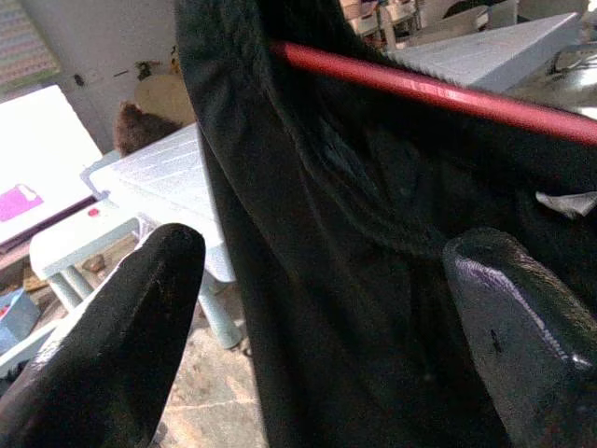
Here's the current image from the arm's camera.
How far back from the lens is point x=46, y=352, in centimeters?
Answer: 5.8 centimetres
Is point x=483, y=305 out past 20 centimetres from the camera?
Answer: no
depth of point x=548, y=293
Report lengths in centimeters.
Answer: 6.5 centimetres
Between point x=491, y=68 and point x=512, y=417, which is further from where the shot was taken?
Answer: point x=491, y=68
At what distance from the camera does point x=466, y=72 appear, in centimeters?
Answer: 62.0 centimetres
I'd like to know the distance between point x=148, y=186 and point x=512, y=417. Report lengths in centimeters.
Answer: 66.2 centimetres
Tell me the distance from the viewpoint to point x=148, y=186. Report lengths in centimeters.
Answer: 65.2 centimetres
